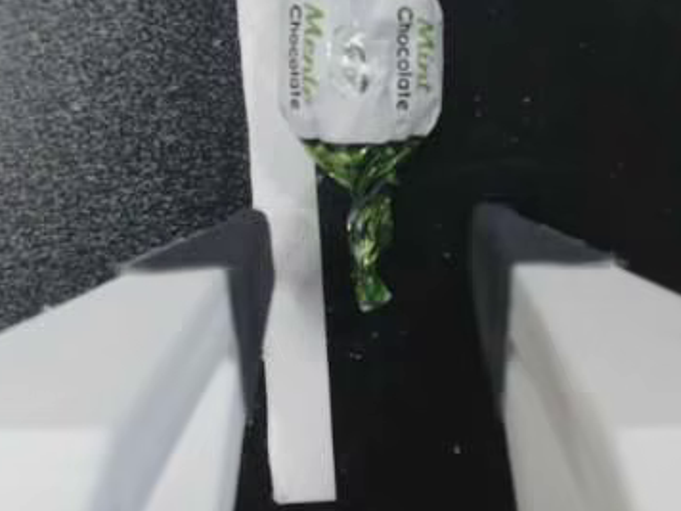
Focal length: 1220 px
depth reading for point column 289, row 471:
17.0 cm.
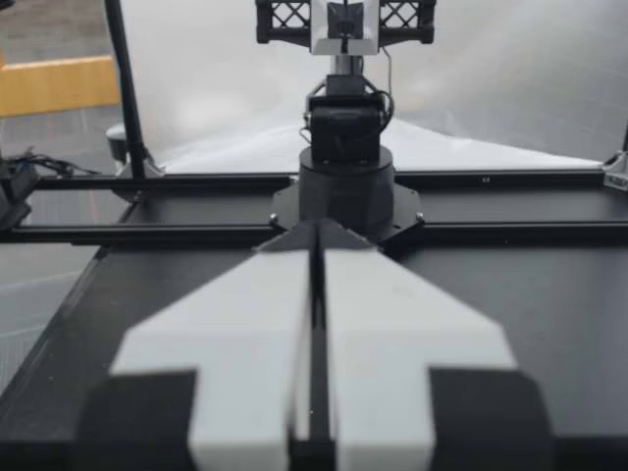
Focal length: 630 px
depth reading for point column 494, row 278:
73.8 cm.
